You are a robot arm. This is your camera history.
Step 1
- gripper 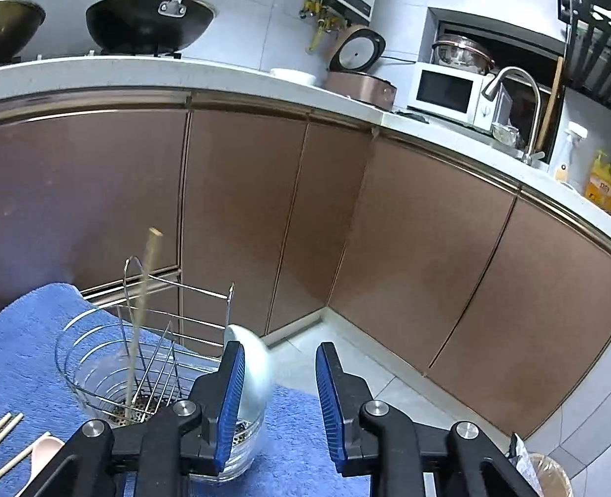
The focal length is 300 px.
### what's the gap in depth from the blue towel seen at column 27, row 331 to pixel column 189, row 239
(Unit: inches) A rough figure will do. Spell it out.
Eleven inches.

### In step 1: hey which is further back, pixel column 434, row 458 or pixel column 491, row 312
Pixel column 491, row 312.

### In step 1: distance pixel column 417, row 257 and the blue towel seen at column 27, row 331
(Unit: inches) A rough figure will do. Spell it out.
Thirty-six inches.

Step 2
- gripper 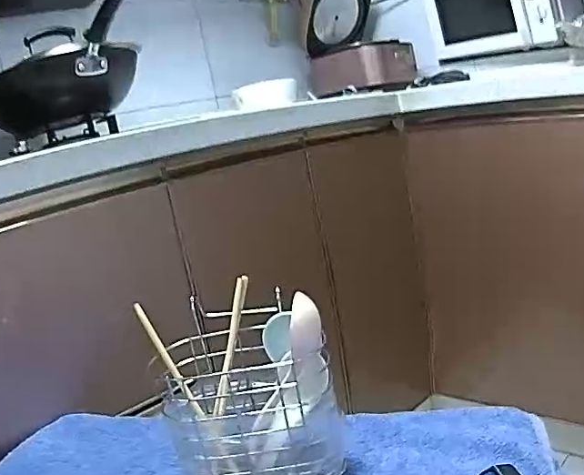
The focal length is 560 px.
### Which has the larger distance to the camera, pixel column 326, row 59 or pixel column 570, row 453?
Pixel column 326, row 59.

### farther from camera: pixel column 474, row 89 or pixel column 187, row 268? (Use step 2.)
Pixel column 474, row 89.

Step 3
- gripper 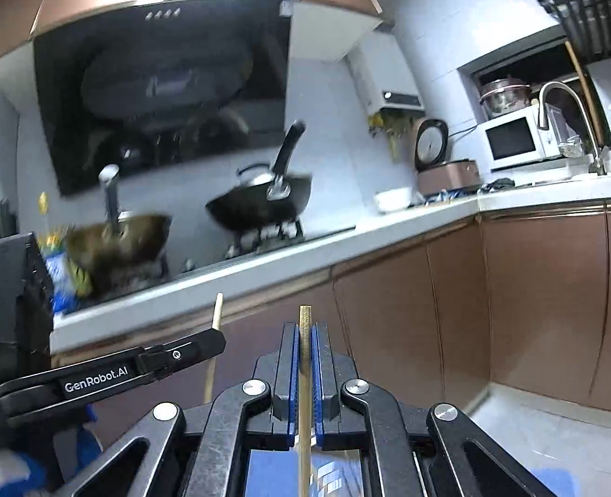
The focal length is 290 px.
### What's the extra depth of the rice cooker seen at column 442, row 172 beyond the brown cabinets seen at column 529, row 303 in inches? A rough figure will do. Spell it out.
Twenty inches.

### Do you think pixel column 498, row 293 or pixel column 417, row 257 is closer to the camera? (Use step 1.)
Pixel column 498, row 293.

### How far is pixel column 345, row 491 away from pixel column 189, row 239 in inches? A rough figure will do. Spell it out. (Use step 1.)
Nineteen inches.

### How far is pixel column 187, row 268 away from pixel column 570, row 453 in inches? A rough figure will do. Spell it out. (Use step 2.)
Thirty-six inches.

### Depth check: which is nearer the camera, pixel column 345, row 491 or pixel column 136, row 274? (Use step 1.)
Pixel column 345, row 491.

